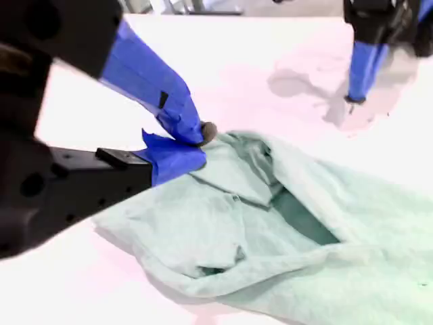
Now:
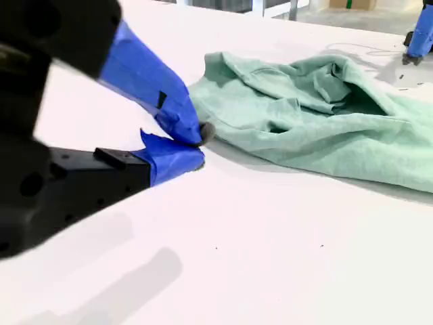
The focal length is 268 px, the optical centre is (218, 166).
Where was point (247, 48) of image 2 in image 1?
[196, 91]
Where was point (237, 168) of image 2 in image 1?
[183, 313]
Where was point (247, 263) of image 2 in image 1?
out of view
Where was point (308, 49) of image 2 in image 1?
[257, 77]
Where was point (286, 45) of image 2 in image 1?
[235, 75]
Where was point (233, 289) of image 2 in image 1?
out of view
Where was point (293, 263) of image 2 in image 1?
out of view
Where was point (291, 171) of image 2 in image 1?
[229, 309]
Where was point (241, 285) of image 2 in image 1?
out of view
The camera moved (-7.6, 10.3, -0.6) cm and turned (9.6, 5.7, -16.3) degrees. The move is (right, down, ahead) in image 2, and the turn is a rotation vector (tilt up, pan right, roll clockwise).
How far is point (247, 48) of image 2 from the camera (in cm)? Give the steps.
Same point in image 1: (196, 91)
Lens distortion: small
Corrected for the turn = (196, 91) rotated by (-9.6, -5.7, 16.3) degrees = (186, 130)
Disparity in y = 130 - 48 = 82 px
Pixels from centre = 130 - 166 = -36 px
Depth = (focal length * move down - pixels from centre * move ahead) / disparity = (268 * 10.3 - (-36) * (-0.6)) / 82 = (2760.4 - 21.6) / 82 = 2738.8 / 82 = 33.4 cm
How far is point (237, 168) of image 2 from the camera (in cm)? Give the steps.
Same point in image 1: (183, 313)
Lens distortion: small
Corrected for the turn = (183, 313) rotated by (-9.6, -5.7, 16.3) degrees = (97, 360)
Disparity in y = 360 - 168 = 192 px
Pixels from centre = 360 - 166 = 194 px
Depth = (focal length * move down - pixels from centre * move ahead) / disparity = (268 * 10.3 - 194 * (-0.6)) / 192 = (2760.4 - (-116.4)) / 192 = 2876.8 / 192 = 15.0 cm
